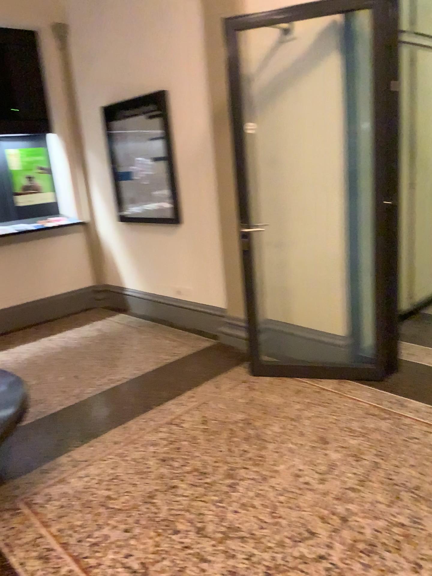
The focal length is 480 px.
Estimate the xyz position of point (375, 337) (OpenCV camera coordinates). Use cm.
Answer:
(104, 36, 310)

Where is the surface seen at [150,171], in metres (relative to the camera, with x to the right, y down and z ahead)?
(-0.58, -1.00, 4.34)

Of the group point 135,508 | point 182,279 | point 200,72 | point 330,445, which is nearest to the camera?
point 135,508

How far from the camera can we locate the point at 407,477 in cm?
218

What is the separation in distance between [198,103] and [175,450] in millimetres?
2602

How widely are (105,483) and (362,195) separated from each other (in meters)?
2.17

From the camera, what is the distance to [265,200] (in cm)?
351

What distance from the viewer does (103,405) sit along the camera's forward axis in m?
3.10

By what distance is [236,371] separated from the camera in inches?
135

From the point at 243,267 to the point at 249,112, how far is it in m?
1.17

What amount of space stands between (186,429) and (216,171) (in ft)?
6.31

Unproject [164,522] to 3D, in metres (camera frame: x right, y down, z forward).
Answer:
(-0.22, 1.02, 2.03)

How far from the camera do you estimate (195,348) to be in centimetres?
392

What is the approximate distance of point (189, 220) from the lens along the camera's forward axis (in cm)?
416

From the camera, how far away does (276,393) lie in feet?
9.98

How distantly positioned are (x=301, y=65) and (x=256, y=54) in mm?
386

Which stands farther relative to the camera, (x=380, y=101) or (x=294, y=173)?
(x=294, y=173)

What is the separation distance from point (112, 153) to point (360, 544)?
4.02 meters

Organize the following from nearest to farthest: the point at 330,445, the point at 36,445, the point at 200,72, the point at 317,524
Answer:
the point at 317,524 < the point at 330,445 < the point at 36,445 < the point at 200,72

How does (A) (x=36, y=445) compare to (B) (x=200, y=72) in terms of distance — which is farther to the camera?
(B) (x=200, y=72)

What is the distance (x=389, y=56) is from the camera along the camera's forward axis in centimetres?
283

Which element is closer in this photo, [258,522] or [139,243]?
[258,522]

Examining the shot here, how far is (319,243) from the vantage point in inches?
129
